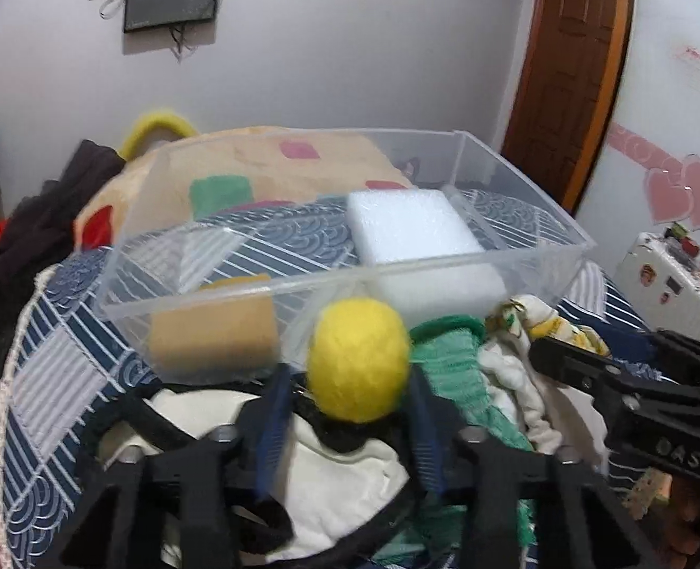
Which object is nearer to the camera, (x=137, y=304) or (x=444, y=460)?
(x=444, y=460)

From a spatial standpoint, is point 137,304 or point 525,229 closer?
point 137,304

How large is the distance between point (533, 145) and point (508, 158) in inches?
9.53

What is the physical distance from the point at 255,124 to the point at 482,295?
1.503 m

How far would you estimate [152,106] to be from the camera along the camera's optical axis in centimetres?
105.7

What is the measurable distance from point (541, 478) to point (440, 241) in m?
0.164

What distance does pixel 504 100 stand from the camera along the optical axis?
1821mm

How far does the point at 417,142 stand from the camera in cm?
24.9

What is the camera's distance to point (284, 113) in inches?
54.10

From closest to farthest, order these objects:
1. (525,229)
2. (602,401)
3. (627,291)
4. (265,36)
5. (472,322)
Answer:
(602,401) → (472,322) → (525,229) → (627,291) → (265,36)

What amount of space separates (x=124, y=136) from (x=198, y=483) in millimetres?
1560

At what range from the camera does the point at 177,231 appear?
9.01 inches

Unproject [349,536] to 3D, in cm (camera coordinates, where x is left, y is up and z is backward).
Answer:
(0.0, -8.1, -8.2)

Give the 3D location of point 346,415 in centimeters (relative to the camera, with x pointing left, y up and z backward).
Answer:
(0.1, -4.5, -10.6)

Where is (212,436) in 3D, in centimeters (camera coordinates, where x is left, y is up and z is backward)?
(3.7, -4.0, -7.4)

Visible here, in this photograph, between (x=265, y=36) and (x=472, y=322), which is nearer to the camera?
(x=472, y=322)

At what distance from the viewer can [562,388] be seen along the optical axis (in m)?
0.130

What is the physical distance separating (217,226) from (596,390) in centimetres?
27.2

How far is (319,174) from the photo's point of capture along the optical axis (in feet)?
0.824

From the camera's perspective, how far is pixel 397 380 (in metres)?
0.106

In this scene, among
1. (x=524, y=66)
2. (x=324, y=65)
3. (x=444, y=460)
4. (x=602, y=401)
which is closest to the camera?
(x=444, y=460)

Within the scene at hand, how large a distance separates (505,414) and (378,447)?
6.5 centimetres

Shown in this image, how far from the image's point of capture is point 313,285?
11.6cm
